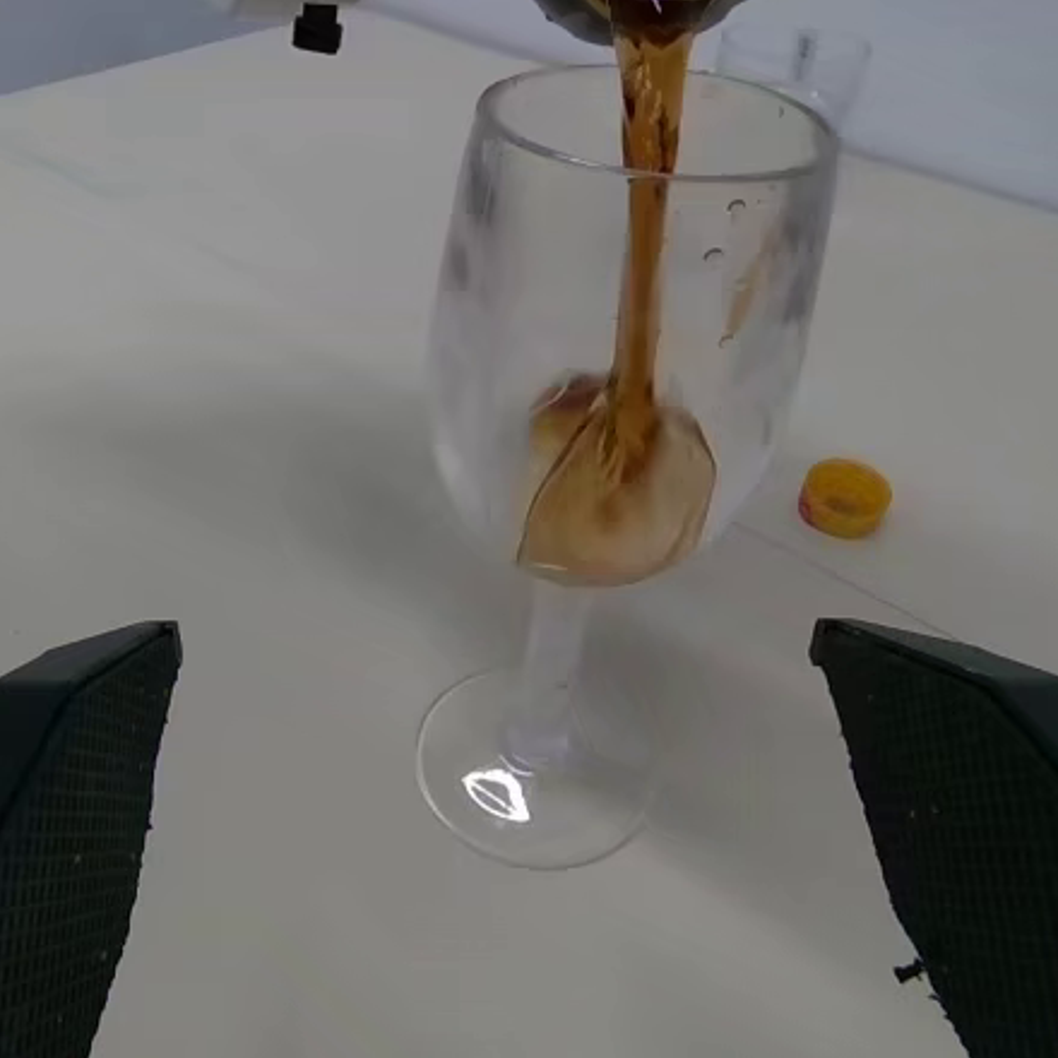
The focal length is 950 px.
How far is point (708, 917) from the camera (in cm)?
23.5
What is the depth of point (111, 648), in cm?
8.9
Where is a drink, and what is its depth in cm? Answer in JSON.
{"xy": [636, 270], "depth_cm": 14.2}
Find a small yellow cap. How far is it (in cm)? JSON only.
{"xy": [845, 496], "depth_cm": 34.3}
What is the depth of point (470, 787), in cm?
26.2
